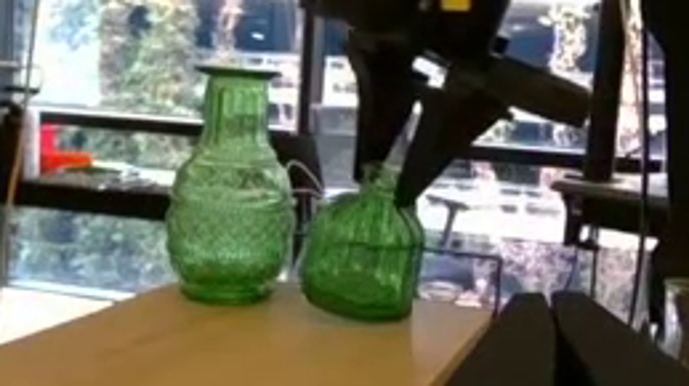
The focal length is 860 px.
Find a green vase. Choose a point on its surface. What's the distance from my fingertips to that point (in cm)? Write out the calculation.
Where the fingertips would meet: at (542, 327), depth ≈ 11.0 cm
Green vase: at (232, 203), depth ≈ 48.1 cm
Forward = object depth - fingertip depth = 48.1 - 11.0 = 37.1 cm
Right of the fingertips ≈ -13.8 cm
Down from the fingertips ≈ -0.4 cm
Straight-line distance = sqrt(forward^2 + right^2 + down^2) = sqrt(37.1^2 + (-13.8)^2 + (-0.4)^2) = 39.6 cm
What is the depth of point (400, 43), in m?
0.47
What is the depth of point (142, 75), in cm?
343.1
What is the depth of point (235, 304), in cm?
49.0
